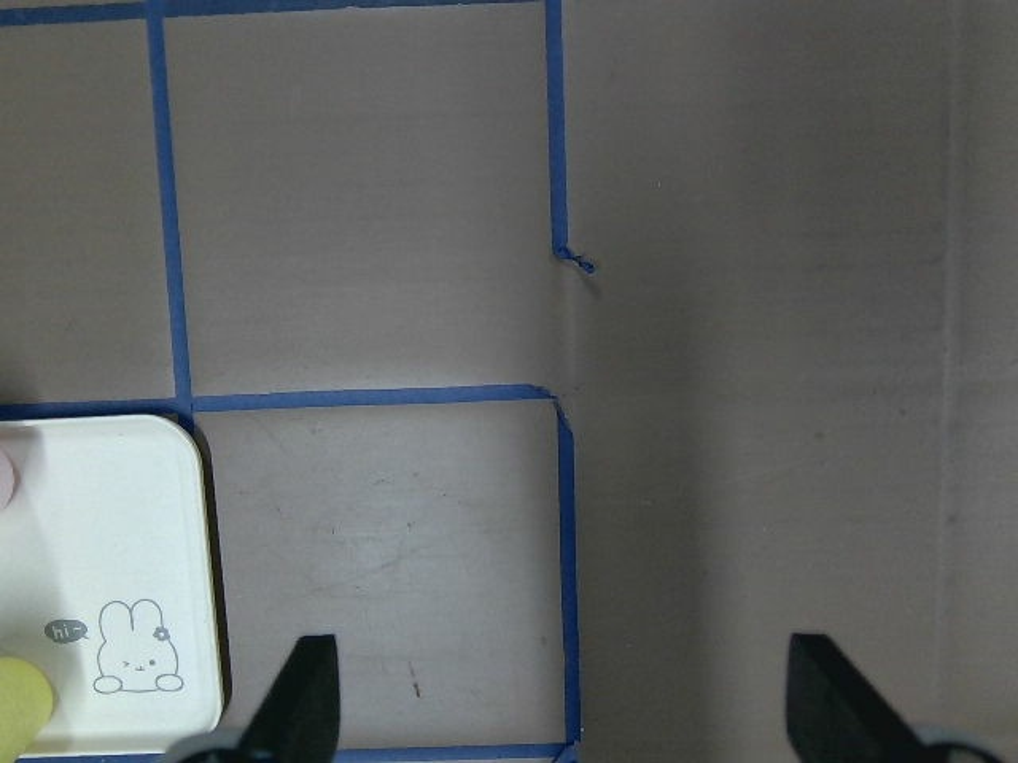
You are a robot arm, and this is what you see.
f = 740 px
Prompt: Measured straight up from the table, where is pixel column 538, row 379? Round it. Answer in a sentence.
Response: Its height is 0 cm.

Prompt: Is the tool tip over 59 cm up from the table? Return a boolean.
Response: False.

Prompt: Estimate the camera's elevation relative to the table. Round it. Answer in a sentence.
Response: It's 46 cm up.

